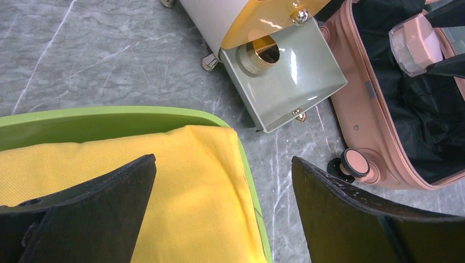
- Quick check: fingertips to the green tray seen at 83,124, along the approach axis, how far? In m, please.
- 0.066 m along the approach axis.
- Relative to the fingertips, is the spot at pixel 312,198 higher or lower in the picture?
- The spot at pixel 312,198 is lower in the picture.
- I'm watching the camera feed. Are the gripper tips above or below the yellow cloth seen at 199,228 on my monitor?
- The gripper tips appear above the yellow cloth seen at 199,228 in the shot.
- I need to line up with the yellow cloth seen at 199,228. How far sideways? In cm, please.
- 2.6 cm to the left, more or less.
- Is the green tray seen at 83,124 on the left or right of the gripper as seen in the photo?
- Looks like left.
